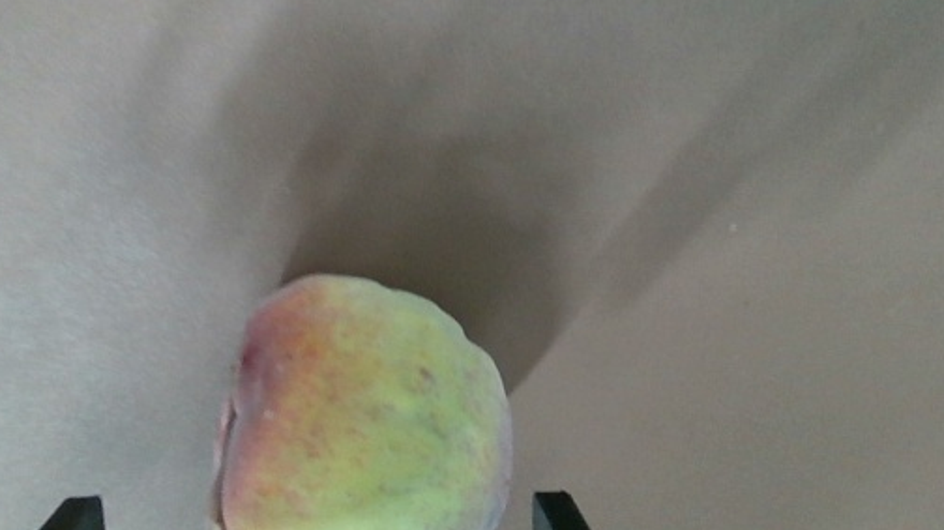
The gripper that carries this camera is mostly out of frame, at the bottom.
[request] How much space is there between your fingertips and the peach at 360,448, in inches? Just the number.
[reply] 1.4
